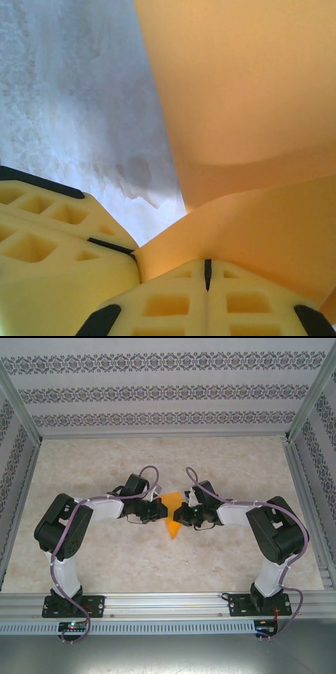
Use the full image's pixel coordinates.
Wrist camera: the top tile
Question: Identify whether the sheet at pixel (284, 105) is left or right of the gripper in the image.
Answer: Right.

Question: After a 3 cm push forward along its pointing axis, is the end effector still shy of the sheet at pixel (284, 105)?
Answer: No.

